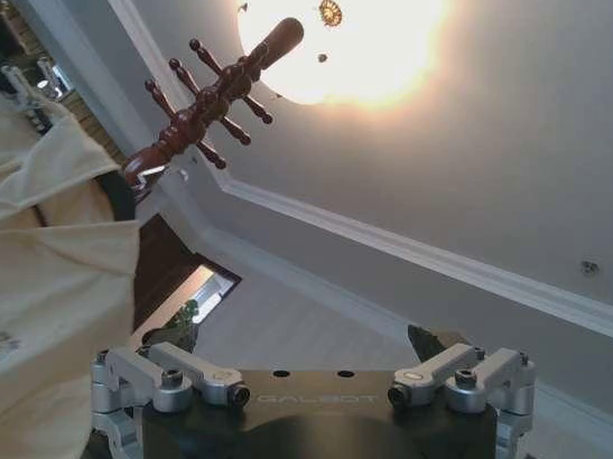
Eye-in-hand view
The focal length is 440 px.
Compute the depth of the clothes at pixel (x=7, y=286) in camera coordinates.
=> 53 centimetres
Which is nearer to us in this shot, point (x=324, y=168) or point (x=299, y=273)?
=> point (x=324, y=168)
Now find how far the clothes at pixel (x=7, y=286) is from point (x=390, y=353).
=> 351 centimetres
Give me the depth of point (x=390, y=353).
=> 372 centimetres
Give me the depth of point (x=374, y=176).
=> 287 centimetres
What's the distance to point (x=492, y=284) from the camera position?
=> 274 centimetres
